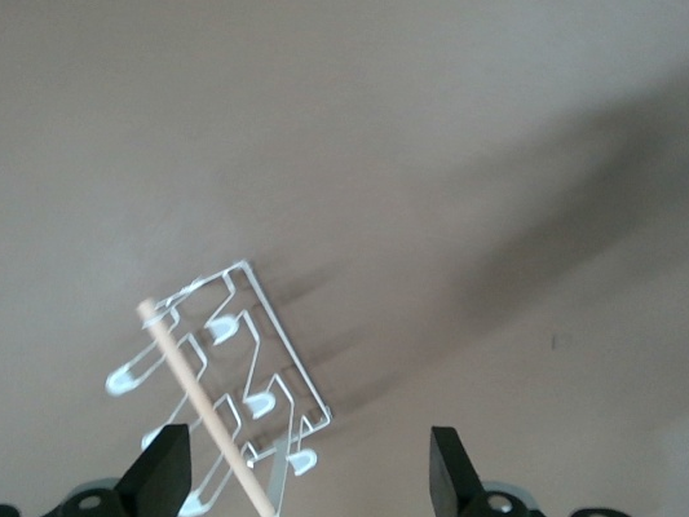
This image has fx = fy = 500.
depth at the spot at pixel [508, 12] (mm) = 582
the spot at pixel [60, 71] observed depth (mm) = 566
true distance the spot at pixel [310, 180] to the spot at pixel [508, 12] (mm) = 298
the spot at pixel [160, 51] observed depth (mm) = 569
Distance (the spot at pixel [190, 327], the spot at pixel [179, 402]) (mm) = 99
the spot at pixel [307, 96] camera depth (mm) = 582
